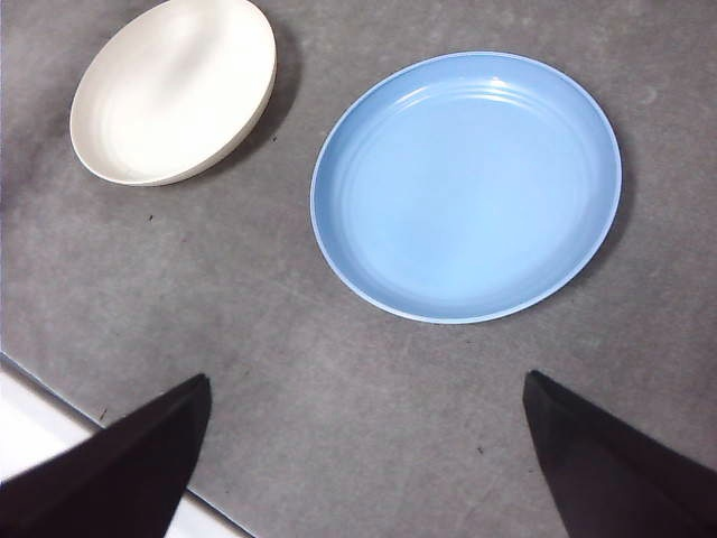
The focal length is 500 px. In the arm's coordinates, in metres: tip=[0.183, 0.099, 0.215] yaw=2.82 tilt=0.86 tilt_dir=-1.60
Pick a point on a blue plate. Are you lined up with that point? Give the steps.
Blue plate: at (465, 185)
Going straight down, the gripper lands at: (473, 457)
Gap right in the picture ~ 0.010 m
Gap up in the picture ~ 0.176 m
Picture right, in the arm's axes = (cos(yaw), sin(yaw)) = (cos(2.82), sin(2.82)) = (-0.949, 0.316)
Picture up, in the arm's axes = (-sin(yaw), cos(yaw)) = (-0.316, -0.949)
Move = gap right * picture right + gap up * picture up = 0.010 * (-0.949, 0.316) + 0.176 * (-0.316, -0.949) = (-0.065, -0.164) m
Target = tip + move = (0.183, 0.099) + (-0.065, -0.164) = (0.118, -0.065) m
Length of the move = sqrt((-0.065)**2 + (-0.164)**2) = 0.176 m
Lined up (within 0.02 m)? 0.176 >= 0.02, so no
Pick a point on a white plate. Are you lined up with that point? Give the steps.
White plate: at (174, 90)
Going straight down, the gripper lands at: (473, 457)
Gap right in the picture ~ -0.242 m
Gap up in the picture ~ 0.317 m
Picture right, in the arm's axes = (cos(yaw), sin(yaw)) = (cos(2.82), sin(2.82)) = (-0.949, 0.316)
Picture up, in the arm's axes = (-sin(yaw), cos(yaw)) = (-0.316, -0.949)
Move = gap right * picture right + gap up * picture up = -0.242 * (-0.949, 0.316) + 0.317 * (-0.316, -0.949) = (0.129, -0.377) m
Target = tip + move = (0.183, 0.099) + (0.129, -0.377) = (0.312, -0.278) m
Length of the move = sqrt(0.129**2 + (-0.377)**2) = 0.398 m
Lined up (within 0.02 m)? 0.398 >= 0.02, so no
